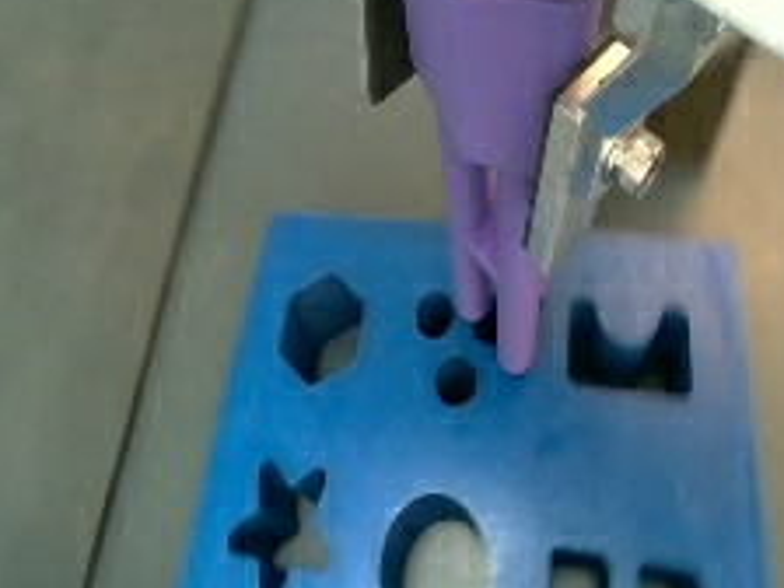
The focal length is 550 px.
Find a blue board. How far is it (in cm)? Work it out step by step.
Location: (624, 456)
Opposite edges: (211, 460), (754, 460)
Size in the image = 754 - 211 = 543 px
Real size ≈ 22.8 cm
Distance from the camera = focal length · real size / size in the image = 550 · 22.8 / 543 = 23.1 cm
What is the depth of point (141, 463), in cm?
30.4
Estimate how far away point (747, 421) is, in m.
0.22
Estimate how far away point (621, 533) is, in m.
0.21
